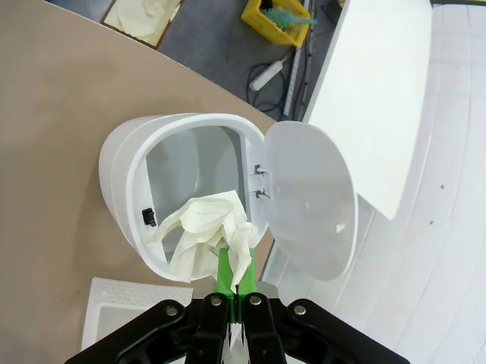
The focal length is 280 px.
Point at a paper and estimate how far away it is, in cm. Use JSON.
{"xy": [213, 220], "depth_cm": 13.2}
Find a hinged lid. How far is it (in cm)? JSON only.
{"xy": [311, 206], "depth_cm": 18.3}
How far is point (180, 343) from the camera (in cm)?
9.0
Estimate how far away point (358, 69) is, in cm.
54.7
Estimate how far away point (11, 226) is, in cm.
22.0
